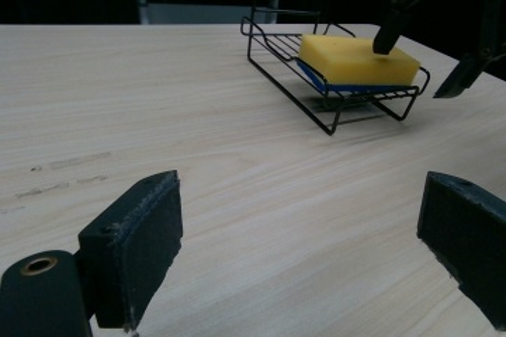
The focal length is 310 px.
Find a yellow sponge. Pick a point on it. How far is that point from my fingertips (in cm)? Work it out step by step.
Where the fingertips would meet: pixel (300, 188), depth ≈ 11.4 cm
Yellow sponge: pixel (340, 56), depth ≈ 29.0 cm
Ahead = object depth − fingertip depth = 29.0 − 11.4 = 17.6 cm
Right of the fingertips ≈ 5.4 cm
Down from the fingertips ≈ -11.4 cm
Straight-line distance = √(ahead² + right² + down²) = √(17.6² + 5.4² + (-11.4)²) = 21.7 cm
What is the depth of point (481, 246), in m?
0.07
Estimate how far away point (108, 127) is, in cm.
26.5
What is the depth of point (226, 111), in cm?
31.2
